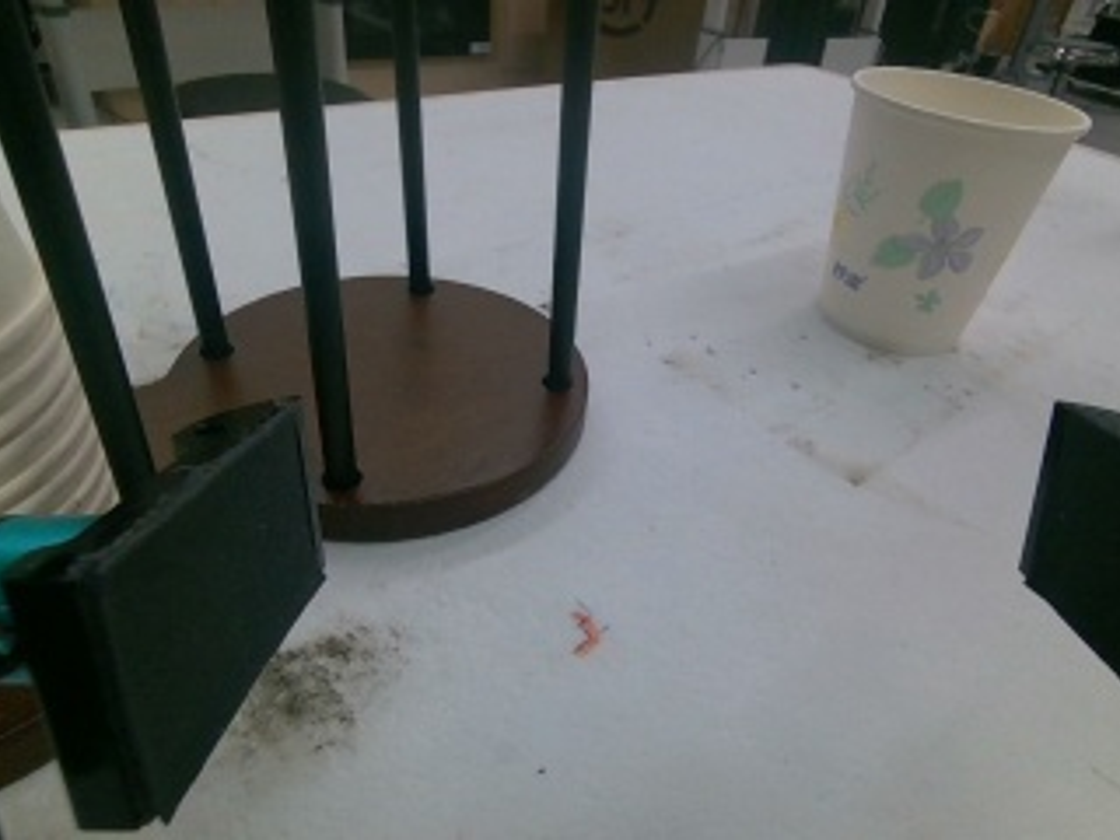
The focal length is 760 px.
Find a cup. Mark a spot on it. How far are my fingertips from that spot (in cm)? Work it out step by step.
Where the fingertips would meet: at (667, 470), depth ≈ 11.4 cm
Cup: at (960, 138), depth ≈ 21.9 cm
Ahead = object depth - fingertip depth = 21.9 - 11.4 = 10.5 cm
Right of the fingertips ≈ 9.4 cm
Down from the fingertips ≈ -8.9 cm
Distance = sqrt(ahead^2 + right^2 + down^2) = sqrt(10.5^2 + 9.4^2 + (-8.9)^2) = 16.7 cm
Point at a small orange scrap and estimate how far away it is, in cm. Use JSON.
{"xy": [582, 621], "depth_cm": 15.6}
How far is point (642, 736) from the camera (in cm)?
13.7
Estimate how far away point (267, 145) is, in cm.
36.0
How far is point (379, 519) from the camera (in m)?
0.164
